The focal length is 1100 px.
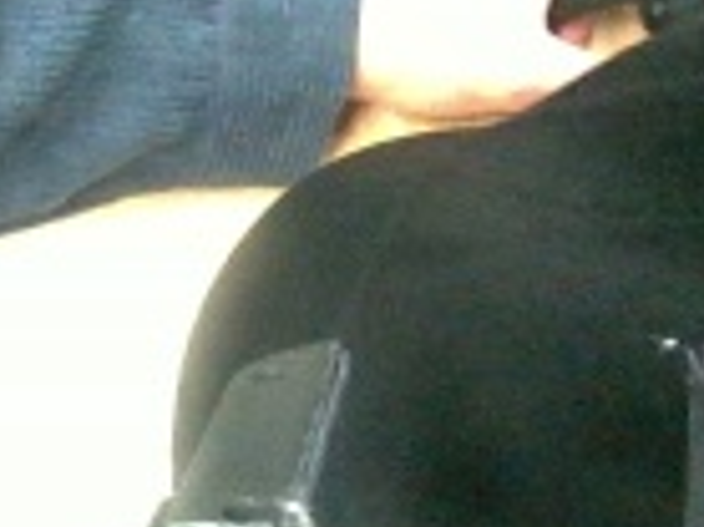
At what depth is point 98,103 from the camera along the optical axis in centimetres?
35.1

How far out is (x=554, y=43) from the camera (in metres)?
0.37

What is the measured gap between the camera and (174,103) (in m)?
0.36

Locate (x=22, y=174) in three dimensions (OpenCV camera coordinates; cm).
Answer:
(-10.3, -2.7, 35.9)

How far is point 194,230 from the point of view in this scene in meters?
0.40

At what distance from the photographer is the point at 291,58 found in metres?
0.36

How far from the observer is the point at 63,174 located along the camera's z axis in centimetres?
36.4

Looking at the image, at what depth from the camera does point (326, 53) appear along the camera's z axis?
0.37 m

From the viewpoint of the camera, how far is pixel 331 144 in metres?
0.40

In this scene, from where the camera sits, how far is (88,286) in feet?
1.27
